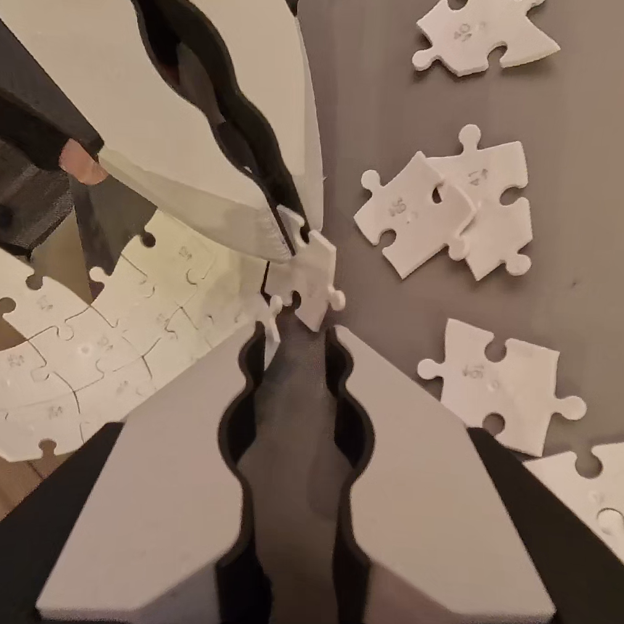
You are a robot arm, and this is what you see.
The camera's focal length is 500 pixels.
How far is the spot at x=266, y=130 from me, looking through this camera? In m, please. Approximately 0.139 meters
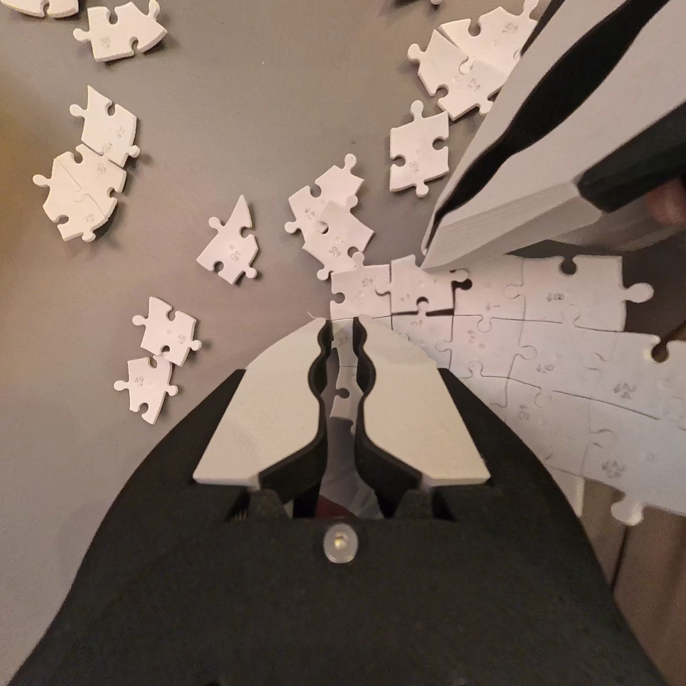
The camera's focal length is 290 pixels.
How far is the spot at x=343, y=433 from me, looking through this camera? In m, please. Approximately 0.153 meters
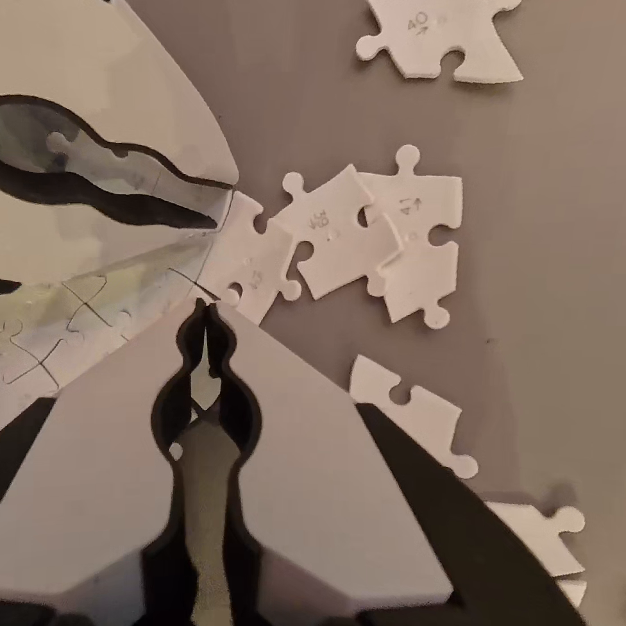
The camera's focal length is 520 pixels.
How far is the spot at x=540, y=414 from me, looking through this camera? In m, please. Approximately 0.135 meters
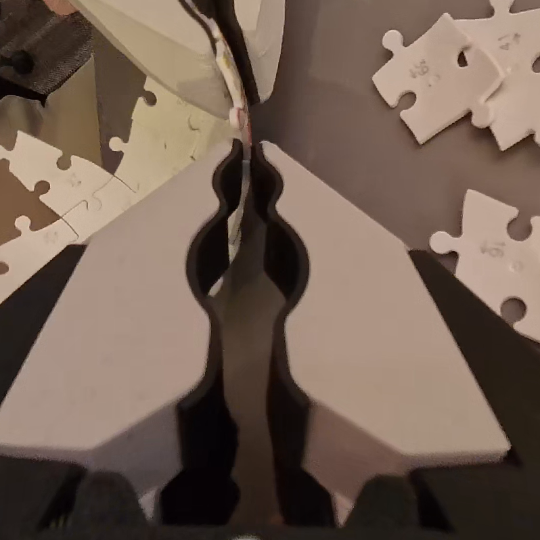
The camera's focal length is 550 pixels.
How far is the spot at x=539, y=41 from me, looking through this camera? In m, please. Approximately 0.131 meters
